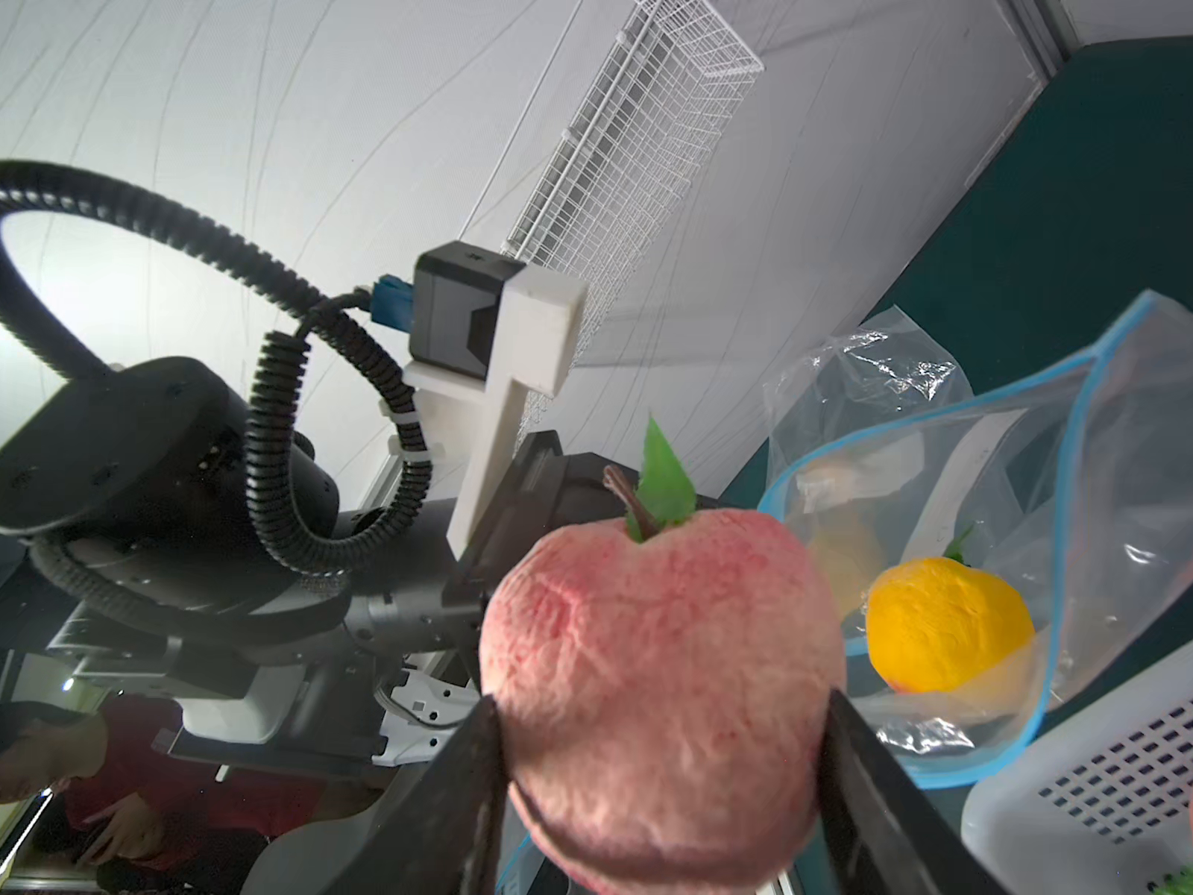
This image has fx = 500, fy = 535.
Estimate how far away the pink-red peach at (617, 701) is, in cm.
8.4
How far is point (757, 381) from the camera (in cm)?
67.5
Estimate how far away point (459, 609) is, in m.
0.18
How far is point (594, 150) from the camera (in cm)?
50.3
